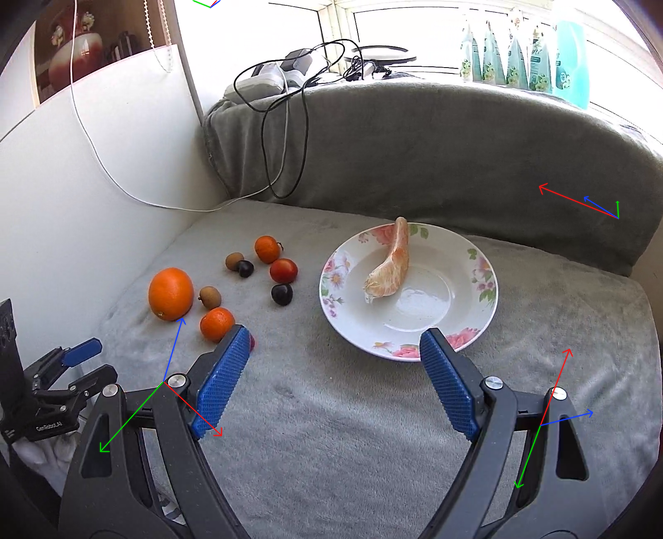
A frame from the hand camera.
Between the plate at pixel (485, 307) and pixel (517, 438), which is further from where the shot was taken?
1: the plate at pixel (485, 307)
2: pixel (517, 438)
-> 1
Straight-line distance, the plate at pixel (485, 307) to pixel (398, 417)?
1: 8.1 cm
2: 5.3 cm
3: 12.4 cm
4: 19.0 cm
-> 3
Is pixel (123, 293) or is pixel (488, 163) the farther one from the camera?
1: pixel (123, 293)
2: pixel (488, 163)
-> 1
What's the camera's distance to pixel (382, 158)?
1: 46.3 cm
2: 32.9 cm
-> 2
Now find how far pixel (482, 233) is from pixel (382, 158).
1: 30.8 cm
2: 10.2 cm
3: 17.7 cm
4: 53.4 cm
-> 3
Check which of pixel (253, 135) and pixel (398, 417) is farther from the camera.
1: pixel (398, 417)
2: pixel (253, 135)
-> 2
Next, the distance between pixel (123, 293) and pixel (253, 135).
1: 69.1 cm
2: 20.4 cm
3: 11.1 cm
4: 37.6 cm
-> 4
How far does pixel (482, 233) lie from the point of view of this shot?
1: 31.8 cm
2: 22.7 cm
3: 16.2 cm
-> 1
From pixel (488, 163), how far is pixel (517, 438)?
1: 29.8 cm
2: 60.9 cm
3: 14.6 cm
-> 1
